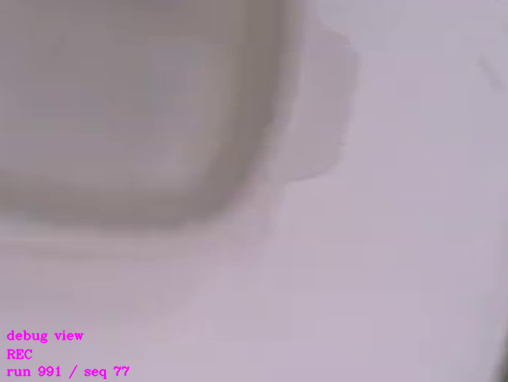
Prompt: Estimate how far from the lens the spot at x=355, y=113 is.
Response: Roughly 11.1 inches.

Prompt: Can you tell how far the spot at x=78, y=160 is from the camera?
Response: 10.2 inches or so.

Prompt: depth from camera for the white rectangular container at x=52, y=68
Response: I'd estimate 9.9 inches.

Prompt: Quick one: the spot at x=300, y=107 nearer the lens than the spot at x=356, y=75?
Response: yes

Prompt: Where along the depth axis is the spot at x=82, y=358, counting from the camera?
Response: Maybe 10.8 inches.

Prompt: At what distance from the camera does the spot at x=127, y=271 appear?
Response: It's about 10.7 inches away.

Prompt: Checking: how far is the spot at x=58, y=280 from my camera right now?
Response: Maybe 10.5 inches.

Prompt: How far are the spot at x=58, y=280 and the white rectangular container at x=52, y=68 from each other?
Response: That's roughly 3.7 inches.

